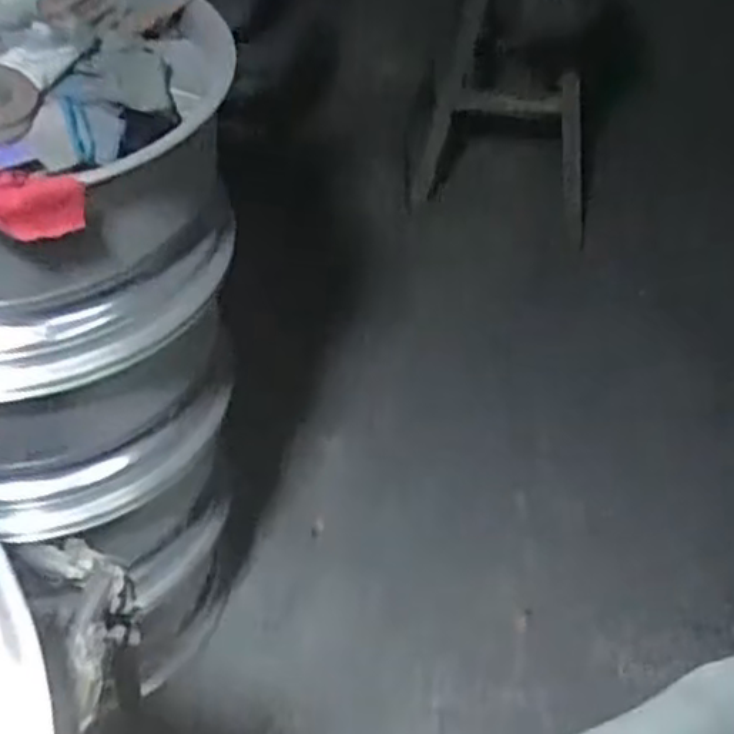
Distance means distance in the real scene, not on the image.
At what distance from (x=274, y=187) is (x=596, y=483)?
0.775 meters

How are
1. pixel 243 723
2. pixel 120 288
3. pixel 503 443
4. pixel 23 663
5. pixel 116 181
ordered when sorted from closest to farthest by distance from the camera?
pixel 23 663
pixel 116 181
pixel 120 288
pixel 243 723
pixel 503 443

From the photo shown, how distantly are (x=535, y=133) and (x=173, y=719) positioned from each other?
1.288 m

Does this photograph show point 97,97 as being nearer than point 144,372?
Yes

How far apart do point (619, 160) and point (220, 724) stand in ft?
3.486

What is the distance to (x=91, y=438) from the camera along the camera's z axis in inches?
39.94

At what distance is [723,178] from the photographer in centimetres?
160.5

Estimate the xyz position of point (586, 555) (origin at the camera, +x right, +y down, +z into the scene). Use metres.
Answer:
(0.350, 0.300, 1.594)

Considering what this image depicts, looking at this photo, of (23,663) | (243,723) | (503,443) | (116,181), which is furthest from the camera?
(503,443)

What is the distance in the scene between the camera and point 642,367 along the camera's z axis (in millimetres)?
1757

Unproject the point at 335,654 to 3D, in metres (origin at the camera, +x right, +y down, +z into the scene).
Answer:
(-0.047, 0.421, 1.454)

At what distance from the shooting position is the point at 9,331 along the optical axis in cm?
88.8

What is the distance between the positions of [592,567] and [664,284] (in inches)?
19.83

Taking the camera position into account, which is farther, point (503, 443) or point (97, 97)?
point (503, 443)

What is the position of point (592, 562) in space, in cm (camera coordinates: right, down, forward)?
(35.8, 31.1, 159.1)

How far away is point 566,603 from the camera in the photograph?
1550 mm

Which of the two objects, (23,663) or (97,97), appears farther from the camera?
(97,97)

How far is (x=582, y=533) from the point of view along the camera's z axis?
1.607m

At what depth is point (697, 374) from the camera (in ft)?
5.613

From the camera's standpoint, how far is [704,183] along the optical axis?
63.49 inches

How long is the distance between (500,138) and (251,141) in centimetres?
53.2

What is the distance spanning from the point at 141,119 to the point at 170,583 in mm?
611

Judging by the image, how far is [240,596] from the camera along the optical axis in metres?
1.445
